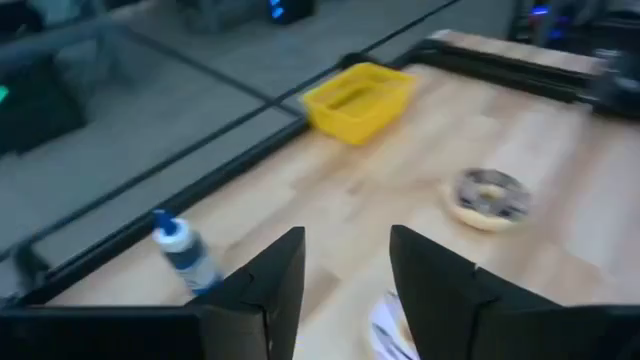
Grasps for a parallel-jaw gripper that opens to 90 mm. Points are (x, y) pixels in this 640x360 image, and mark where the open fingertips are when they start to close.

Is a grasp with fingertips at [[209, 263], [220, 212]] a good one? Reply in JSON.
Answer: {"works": false, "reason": "misses"}

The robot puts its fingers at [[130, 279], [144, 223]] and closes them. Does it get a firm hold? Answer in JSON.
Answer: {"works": false, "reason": "misses"}

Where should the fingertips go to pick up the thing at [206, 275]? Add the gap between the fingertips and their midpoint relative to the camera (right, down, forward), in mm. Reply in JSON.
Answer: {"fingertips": [[150, 258], [203, 225]], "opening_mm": 50, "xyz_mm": [-127, 51, 284]}

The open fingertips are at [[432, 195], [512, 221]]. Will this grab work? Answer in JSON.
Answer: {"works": false, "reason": "finger_hits_object"}

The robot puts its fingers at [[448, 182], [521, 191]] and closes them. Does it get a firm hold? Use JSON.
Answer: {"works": true}

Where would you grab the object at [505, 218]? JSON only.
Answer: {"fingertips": [[446, 193], [527, 218]]}

